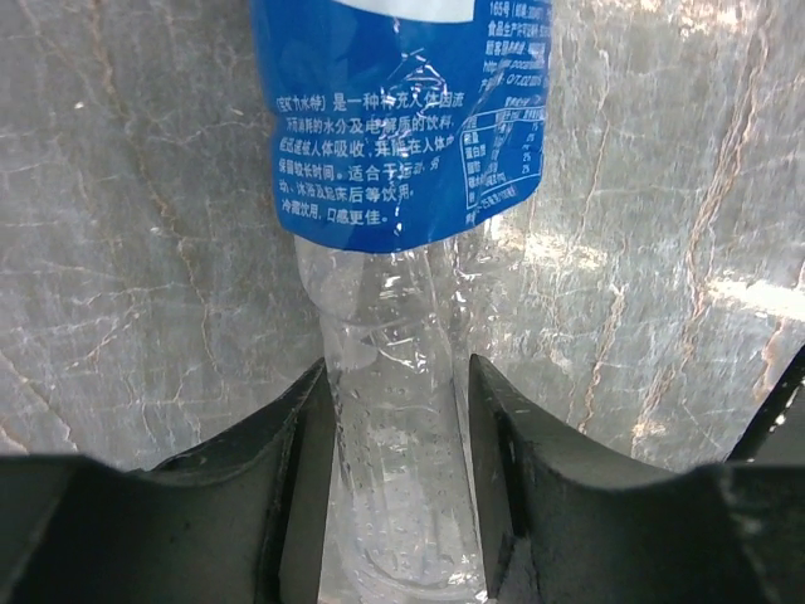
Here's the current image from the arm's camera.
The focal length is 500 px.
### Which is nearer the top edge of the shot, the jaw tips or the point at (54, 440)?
The jaw tips.

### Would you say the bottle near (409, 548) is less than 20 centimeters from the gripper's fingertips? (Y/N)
Y.

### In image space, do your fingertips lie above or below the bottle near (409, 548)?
Above.

